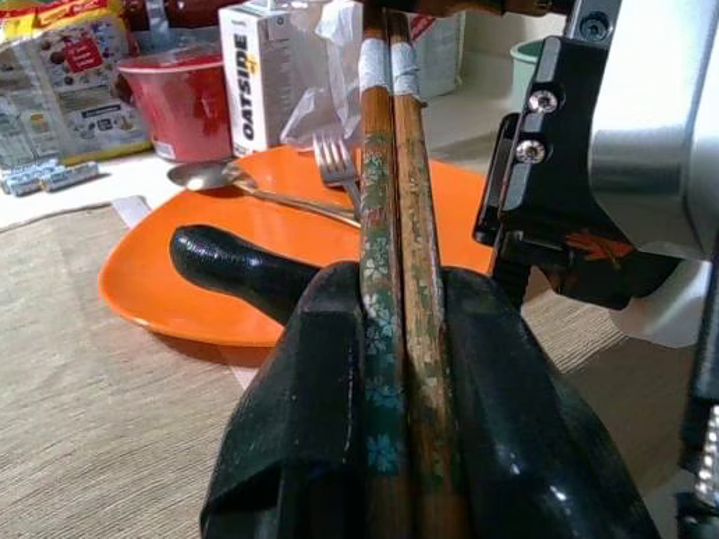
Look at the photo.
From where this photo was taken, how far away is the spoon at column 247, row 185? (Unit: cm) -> 39.6 cm.
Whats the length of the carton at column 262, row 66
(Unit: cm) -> 11.0 cm.
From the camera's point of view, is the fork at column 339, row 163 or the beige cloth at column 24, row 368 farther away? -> The fork.
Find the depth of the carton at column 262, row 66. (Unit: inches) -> 16.4 in.
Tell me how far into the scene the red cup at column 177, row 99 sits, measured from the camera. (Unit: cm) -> 45.9 cm.
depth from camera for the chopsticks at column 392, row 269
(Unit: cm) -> 8.3 cm.
